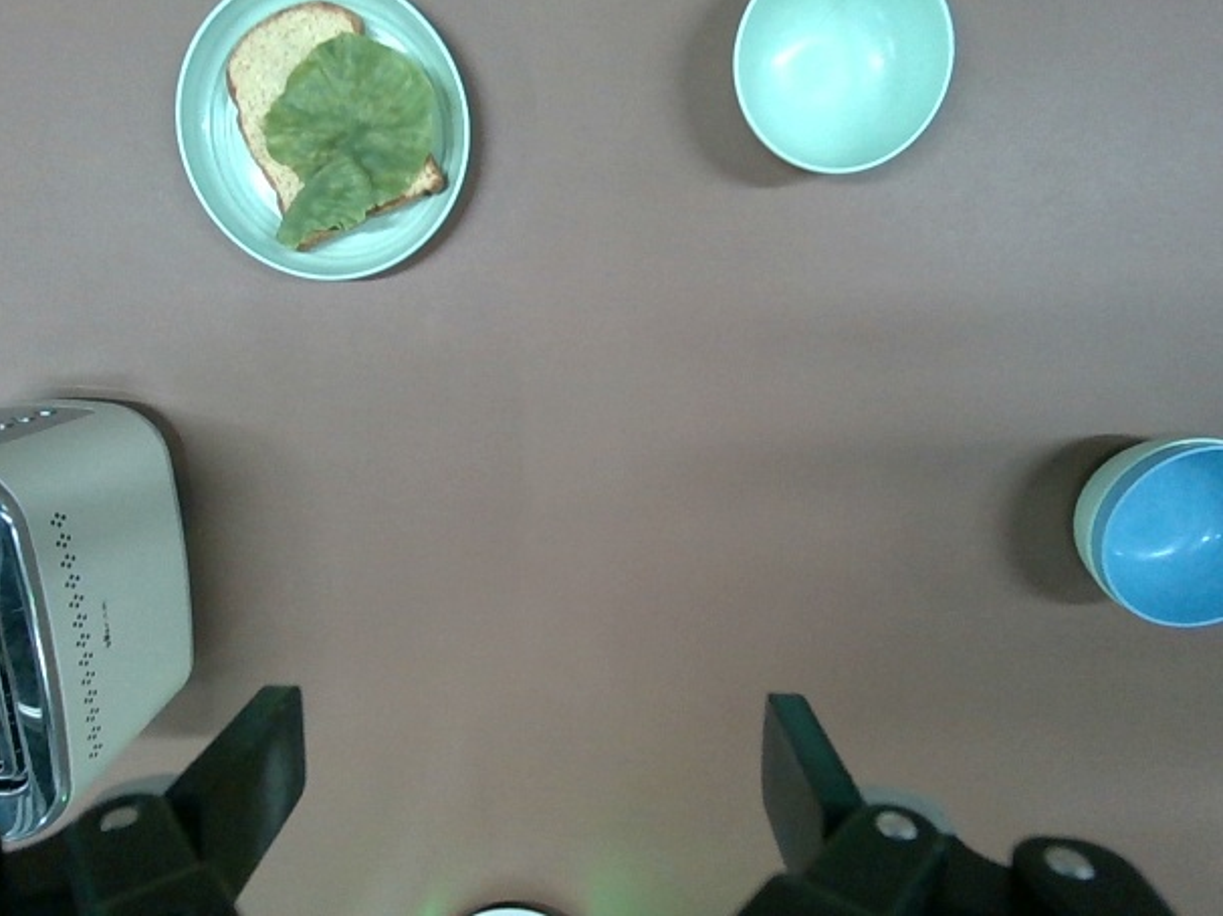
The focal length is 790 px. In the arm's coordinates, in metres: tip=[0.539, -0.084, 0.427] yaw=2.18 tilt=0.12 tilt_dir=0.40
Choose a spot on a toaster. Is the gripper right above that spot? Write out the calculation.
Toaster: pixel (59, 557)
Where the gripper would land: (583, 406)
Error right in the picture: about -0.311 m
Error up in the picture: about -0.062 m
Picture right, in the arm's axes = (cos(yaw), sin(yaw)) = (cos(2.18), sin(2.18)) = (-0.572, 0.820)
Picture up, in the arm's axes = (-sin(yaw), cos(yaw)) = (-0.820, -0.572)
Move = error right * picture right + error up * picture up = -0.311 * (-0.572, 0.820) + (-0.062) * (-0.820, -0.572) = (0.229, -0.220) m
Target = tip + move = (0.539, -0.084) + (0.229, -0.220) = (0.768, -0.304) m
Length of the move = sqrt(0.229^2 + (-0.220)^2) = 0.318 m
Lined up (within 0.02 m)? 0.318 >= 0.02, so no
